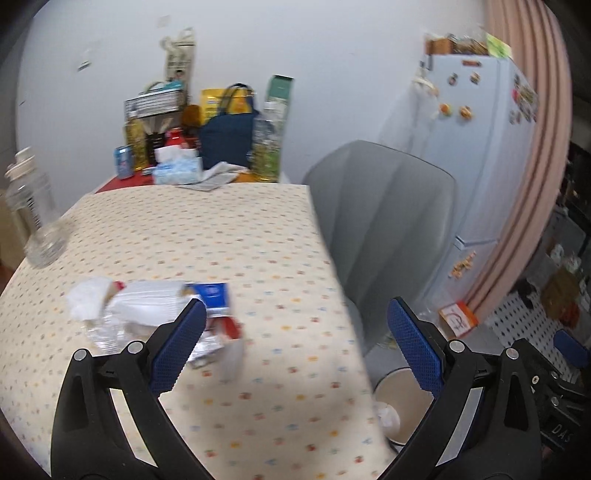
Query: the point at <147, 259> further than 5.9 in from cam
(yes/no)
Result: Yes
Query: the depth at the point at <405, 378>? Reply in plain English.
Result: Around 20.5 in.
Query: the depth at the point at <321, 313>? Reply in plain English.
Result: It's 10.9 in away.
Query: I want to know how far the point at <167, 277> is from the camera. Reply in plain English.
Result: Approximately 11.4 in.
